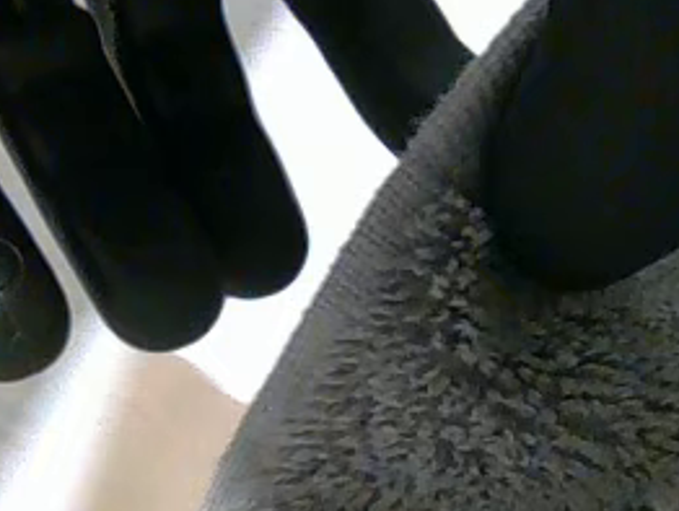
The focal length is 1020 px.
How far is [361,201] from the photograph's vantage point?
452 millimetres

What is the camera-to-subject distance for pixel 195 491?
37.9 cm

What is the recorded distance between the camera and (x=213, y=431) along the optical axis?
15.54 inches

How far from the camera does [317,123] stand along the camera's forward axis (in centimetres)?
54.1

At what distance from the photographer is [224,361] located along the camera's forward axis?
46.4cm

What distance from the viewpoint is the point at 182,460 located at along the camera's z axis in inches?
15.37

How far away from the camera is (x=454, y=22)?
478mm

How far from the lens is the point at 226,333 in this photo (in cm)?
48.1
